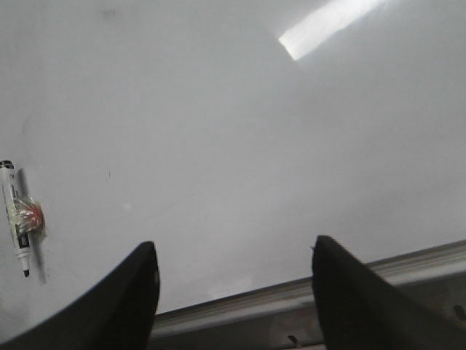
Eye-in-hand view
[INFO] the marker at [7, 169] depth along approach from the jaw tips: 32.6 centimeters
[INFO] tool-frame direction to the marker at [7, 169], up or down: down
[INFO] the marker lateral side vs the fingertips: left
